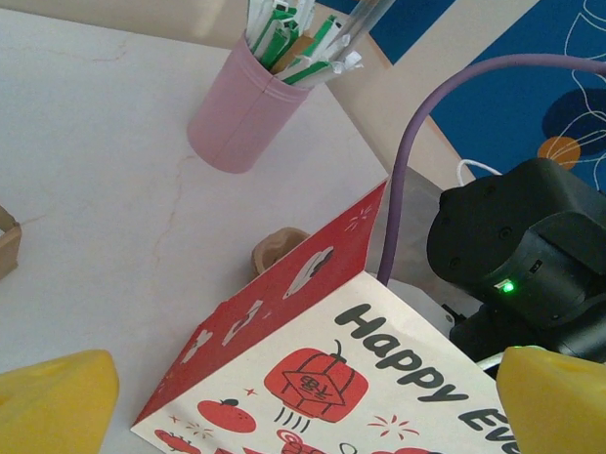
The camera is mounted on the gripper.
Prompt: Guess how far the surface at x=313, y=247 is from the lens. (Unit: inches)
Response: 9.2

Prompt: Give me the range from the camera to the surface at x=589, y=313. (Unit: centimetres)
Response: 16.8

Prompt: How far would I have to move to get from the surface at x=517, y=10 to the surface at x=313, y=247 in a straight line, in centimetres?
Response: 67.7

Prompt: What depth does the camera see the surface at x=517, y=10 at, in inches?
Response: 25.8

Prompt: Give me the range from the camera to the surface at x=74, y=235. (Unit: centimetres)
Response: 35.4

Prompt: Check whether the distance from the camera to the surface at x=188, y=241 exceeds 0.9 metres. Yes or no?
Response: no

